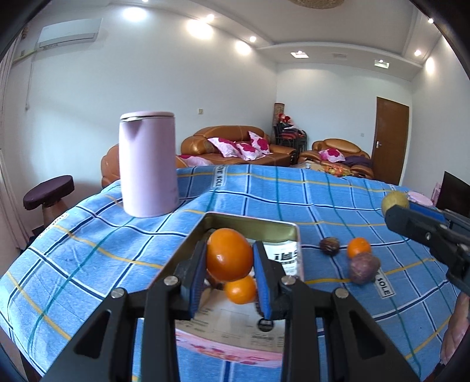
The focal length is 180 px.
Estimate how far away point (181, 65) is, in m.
1.99
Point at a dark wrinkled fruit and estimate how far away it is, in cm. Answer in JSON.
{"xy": [328, 244], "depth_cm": 25.6}
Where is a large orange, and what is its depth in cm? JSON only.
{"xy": [229, 251], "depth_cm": 10.8}
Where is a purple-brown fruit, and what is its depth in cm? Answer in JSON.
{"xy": [364, 266], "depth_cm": 18.0}
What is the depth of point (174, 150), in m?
0.36
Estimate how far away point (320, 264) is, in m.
0.24
